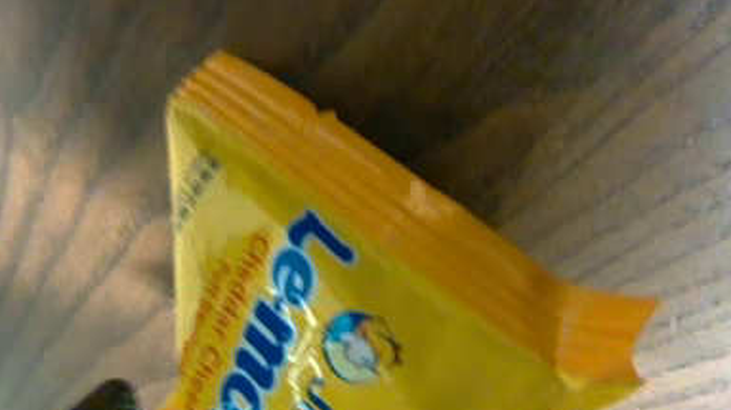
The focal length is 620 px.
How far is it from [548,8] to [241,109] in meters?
0.038

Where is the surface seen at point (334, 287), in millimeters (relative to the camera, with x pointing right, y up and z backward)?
(-4, -9, -69)

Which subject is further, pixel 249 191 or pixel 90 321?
pixel 90 321

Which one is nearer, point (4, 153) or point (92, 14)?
point (92, 14)

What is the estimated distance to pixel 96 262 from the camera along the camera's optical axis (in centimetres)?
13.5

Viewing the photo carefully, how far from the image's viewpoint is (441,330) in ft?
0.216

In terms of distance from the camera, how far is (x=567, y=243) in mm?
87

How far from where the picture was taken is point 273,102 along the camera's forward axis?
80mm

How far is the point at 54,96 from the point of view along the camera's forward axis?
4.16 inches

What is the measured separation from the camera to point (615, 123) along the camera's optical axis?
0.243 ft

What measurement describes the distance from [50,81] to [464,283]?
81mm

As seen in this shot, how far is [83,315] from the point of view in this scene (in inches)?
6.08

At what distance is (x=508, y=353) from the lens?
0.064 m

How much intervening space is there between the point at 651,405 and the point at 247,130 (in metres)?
0.073

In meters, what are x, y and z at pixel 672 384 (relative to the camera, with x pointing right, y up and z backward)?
(0.044, -0.026, -0.096)

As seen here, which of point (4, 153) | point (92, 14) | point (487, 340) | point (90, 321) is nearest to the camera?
point (487, 340)

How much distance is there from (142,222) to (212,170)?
0.163 feet

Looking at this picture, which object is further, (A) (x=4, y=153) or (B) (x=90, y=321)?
(B) (x=90, y=321)

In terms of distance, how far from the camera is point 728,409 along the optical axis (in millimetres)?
94

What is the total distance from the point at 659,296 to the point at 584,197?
0.059 ft

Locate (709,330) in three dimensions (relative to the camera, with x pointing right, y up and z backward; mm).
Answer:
(44, -16, -87)

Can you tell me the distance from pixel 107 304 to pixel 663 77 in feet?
0.416

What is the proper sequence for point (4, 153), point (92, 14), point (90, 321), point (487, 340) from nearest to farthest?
point (487, 340) → point (92, 14) → point (4, 153) → point (90, 321)
